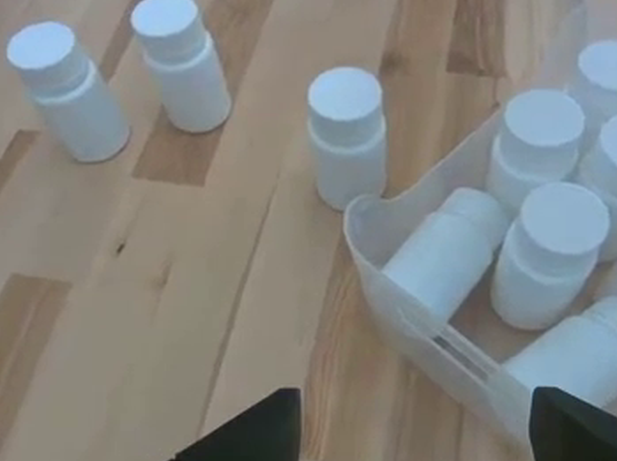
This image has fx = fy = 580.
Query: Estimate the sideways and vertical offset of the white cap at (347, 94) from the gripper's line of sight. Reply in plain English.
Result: Translate 2 cm left and 6 cm up.
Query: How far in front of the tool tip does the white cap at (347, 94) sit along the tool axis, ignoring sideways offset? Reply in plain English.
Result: Roughly 20 cm.
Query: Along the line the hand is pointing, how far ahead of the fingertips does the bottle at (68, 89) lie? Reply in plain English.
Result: That'd be 23 cm.
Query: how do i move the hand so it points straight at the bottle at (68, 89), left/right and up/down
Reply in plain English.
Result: Correction is 17 cm left and 6 cm up.
